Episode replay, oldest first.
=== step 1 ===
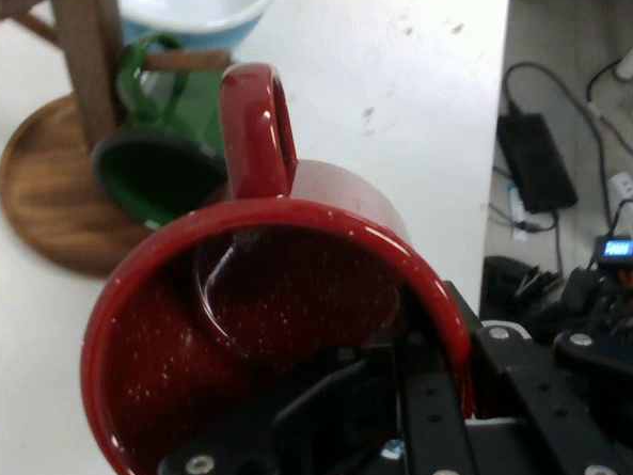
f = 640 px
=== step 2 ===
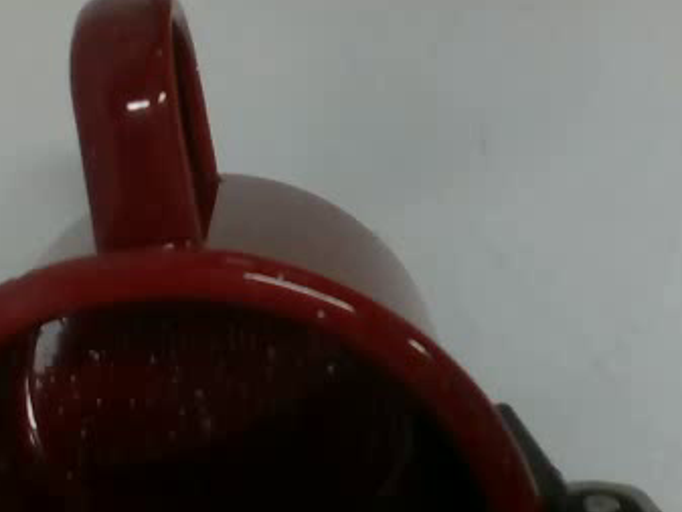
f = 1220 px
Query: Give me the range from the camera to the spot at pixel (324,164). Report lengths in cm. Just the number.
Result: 28.2
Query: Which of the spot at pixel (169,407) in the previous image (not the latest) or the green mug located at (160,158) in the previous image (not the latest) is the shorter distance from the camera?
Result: spot at pixel (169,407) in the previous image (not the latest)
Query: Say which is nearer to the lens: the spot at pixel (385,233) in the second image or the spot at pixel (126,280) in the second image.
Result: spot at pixel (126,280) in the second image
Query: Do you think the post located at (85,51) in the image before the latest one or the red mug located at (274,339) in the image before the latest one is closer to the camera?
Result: red mug
